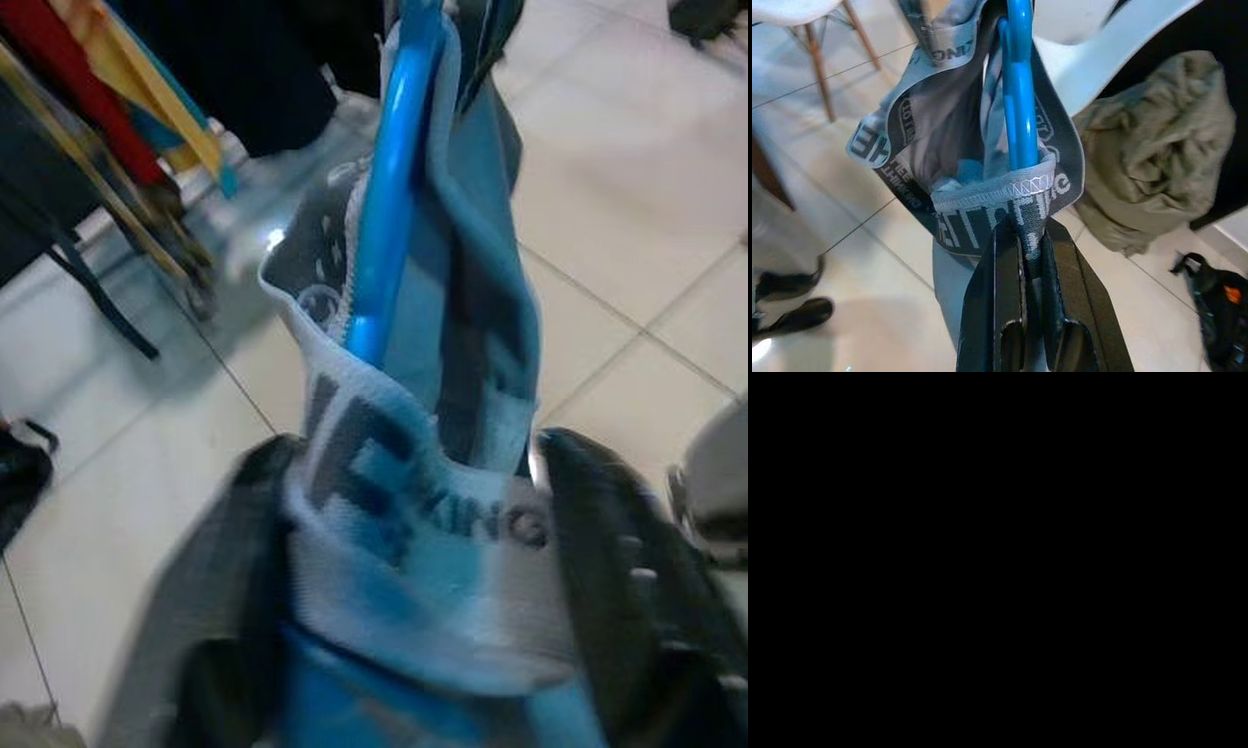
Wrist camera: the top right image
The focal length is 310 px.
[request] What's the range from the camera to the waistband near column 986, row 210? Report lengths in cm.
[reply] 10.1 cm from the camera.
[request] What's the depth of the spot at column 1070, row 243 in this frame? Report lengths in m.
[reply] Roughly 0.084 m from the viewpoint.
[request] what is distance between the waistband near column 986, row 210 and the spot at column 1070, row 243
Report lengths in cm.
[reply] Straight line: 3.0 cm.
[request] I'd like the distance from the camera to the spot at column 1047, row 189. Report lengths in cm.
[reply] The spot at column 1047, row 189 sits about 8.8 cm away.
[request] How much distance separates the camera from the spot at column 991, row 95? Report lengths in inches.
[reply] Approximately 4.8 in.
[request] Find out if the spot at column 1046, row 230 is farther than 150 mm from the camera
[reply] Nope
